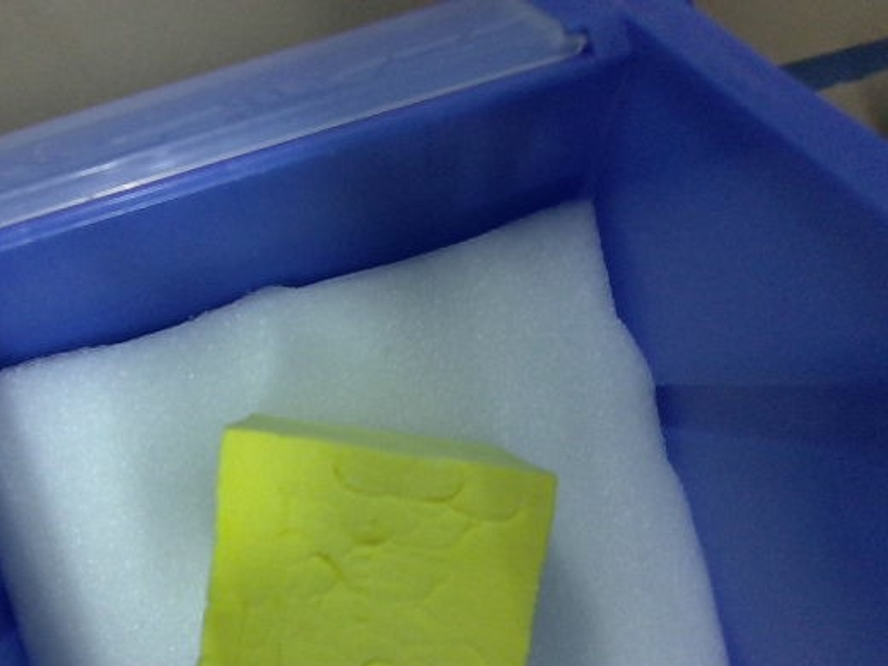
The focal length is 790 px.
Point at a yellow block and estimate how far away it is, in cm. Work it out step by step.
Position in the image: (368, 615)
Opposite edges: (208, 587), (532, 626)
Apparent size = √((532 - 208)² + (626 - 587)²) = 326 px
Actual size ≈ 5.8 cm
Depth = focal length × actual size / apparent size = 790 × 5.8 / 326 = 14.1 cm
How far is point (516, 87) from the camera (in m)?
0.16
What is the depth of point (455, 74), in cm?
16.4
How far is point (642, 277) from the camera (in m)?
0.19
